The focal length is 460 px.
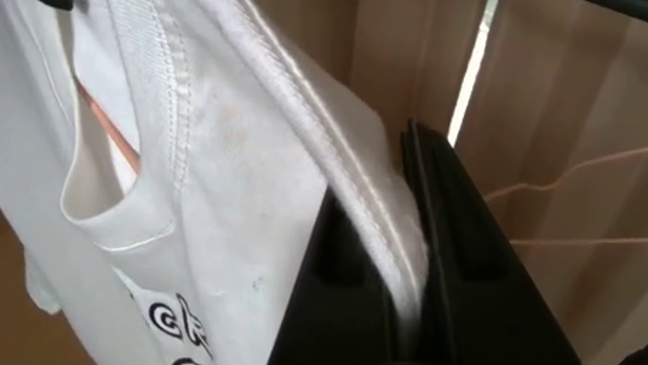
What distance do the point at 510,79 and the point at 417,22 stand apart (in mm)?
199

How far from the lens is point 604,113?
642mm

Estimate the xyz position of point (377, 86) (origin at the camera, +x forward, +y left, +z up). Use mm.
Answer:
(962, -113, 205)

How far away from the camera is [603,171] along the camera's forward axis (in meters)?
0.70

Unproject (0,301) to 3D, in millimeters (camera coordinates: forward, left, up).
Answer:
(1419, 945, -347)

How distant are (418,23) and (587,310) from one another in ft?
2.09

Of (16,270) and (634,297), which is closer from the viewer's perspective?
(634,297)

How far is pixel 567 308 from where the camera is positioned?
90.7 cm

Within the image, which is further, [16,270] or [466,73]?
[16,270]

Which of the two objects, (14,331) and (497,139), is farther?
(14,331)

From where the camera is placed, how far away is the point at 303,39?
41.36 inches

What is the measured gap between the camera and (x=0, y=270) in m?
1.49

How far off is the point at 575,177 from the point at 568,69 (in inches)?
7.67

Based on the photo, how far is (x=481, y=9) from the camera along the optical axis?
2.330 feet

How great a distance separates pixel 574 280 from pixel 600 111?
1.271ft

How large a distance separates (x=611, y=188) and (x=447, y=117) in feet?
1.03

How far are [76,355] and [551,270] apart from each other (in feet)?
4.10

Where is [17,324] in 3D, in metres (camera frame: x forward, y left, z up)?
(1.376, 0.867, -0.401)

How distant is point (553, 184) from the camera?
2.528 feet

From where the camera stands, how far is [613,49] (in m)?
0.59

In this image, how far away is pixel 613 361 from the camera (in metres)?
0.83
